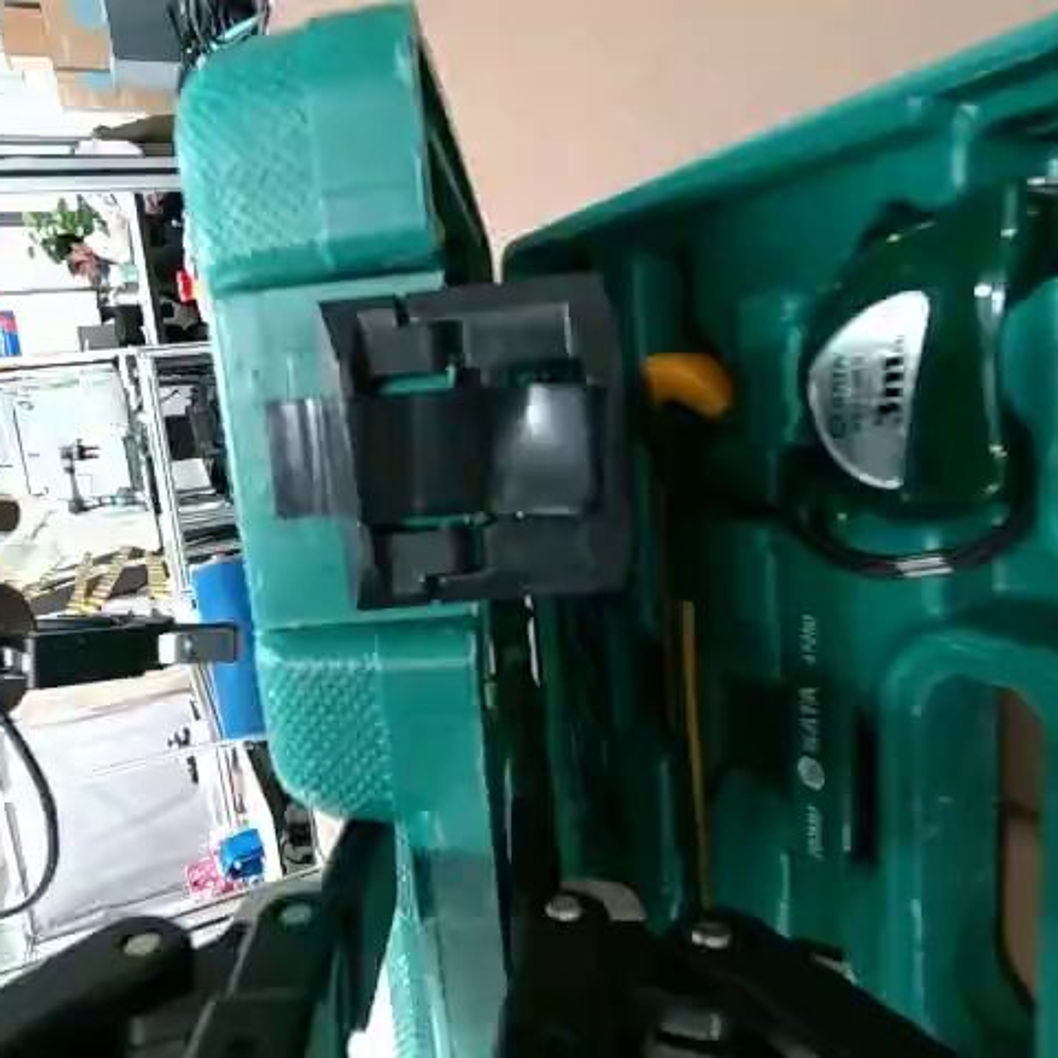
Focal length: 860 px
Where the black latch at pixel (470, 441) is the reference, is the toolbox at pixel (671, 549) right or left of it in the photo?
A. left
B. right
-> B
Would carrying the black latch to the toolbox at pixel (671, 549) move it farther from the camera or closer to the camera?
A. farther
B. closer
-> A
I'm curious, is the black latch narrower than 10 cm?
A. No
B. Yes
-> B
